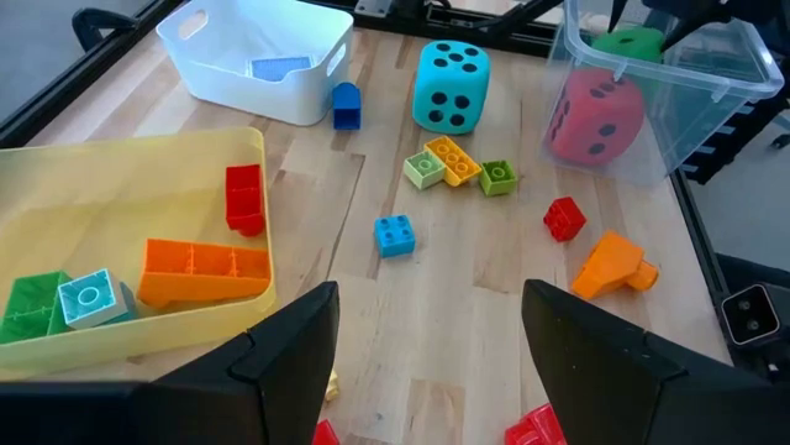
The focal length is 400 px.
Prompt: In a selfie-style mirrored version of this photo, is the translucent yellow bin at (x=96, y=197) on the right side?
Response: yes

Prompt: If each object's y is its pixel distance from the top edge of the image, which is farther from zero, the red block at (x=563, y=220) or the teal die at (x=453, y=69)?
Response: the red block

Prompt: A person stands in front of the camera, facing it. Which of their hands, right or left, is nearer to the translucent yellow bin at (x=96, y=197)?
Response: right

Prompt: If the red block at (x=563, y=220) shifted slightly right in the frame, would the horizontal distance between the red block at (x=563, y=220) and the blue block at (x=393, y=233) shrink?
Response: no

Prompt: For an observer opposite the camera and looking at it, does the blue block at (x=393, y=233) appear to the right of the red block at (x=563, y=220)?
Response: yes

